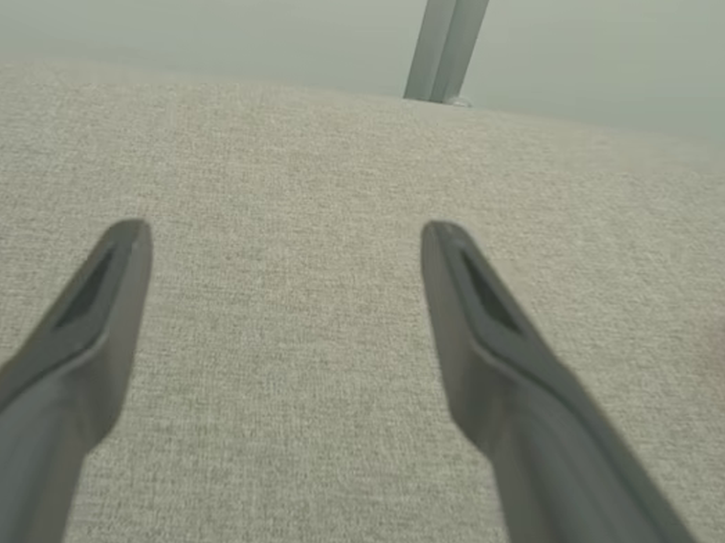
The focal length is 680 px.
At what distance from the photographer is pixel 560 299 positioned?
30.4 cm

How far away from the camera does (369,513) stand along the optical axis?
0.691 feet

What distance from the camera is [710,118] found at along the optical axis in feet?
2.89

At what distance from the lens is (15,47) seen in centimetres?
69.3

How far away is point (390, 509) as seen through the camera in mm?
213

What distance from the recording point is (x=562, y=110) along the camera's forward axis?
0.85 m

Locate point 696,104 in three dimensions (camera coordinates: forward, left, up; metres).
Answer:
(0.867, -0.403, 0.205)

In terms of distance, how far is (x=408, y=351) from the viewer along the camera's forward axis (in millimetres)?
261

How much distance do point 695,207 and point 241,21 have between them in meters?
0.50

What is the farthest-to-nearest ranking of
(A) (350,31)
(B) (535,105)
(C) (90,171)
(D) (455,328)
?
1. (B) (535,105)
2. (A) (350,31)
3. (C) (90,171)
4. (D) (455,328)

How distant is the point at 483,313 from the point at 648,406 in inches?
7.96

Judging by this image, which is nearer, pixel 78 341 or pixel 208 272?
pixel 78 341

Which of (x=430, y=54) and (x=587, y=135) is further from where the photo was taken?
(x=430, y=54)

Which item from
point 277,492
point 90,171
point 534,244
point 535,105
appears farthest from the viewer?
point 535,105

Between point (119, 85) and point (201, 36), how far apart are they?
354 millimetres

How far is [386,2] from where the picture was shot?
2.376ft

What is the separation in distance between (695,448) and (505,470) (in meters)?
0.20

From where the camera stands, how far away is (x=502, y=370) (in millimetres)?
83

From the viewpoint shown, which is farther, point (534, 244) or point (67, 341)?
point (534, 244)

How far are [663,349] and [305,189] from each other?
16.8 cm

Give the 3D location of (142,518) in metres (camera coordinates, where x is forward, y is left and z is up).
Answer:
(0.192, 0.062, -0.070)

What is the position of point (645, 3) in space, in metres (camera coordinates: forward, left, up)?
(0.775, -0.313, 0.300)

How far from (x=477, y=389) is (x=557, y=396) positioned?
0.01m
